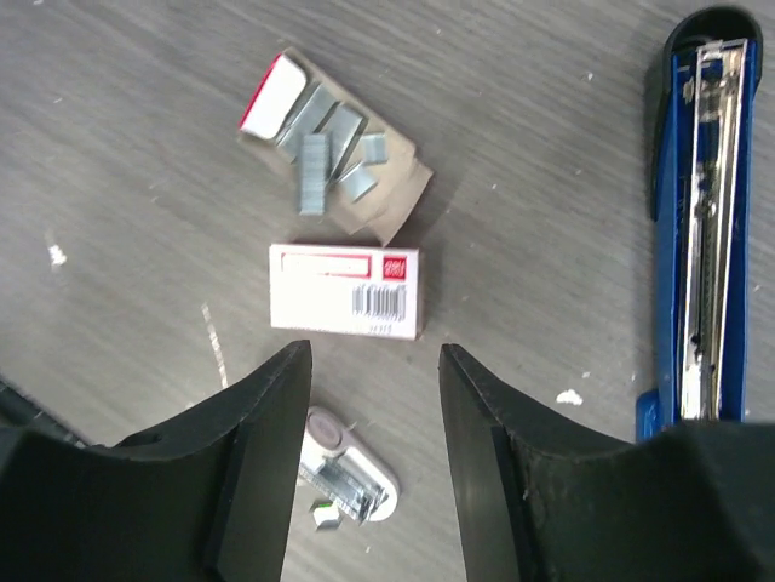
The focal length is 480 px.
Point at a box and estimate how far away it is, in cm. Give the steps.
Location: (337, 290)
Opposite edges: (270, 288), (422, 294)
Apparent size = √((422 - 270)² + (294 - 288)²) = 152 px
Actual size ≈ 7.0 cm
Distance = focal length · actual size / apparent size = 480 · 7.0 / 152 = 22.1 cm
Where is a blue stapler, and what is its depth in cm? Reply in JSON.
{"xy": [711, 60], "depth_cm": 14.7}
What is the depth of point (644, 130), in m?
0.178
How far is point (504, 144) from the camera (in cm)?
19.2
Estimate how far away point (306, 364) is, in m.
0.142
